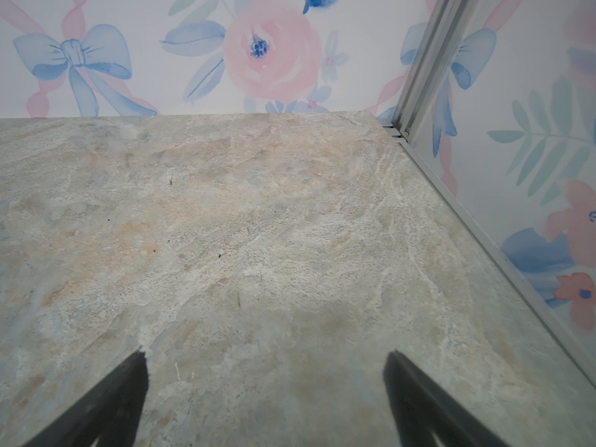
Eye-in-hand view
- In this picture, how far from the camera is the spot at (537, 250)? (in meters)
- 0.30 meters
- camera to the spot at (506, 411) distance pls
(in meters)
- 0.18 meters
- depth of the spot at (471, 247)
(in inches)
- 10 inches
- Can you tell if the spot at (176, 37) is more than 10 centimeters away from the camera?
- yes
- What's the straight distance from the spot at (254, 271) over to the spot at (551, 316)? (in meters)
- 0.30 meters
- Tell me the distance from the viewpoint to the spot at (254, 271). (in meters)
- 0.21 meters
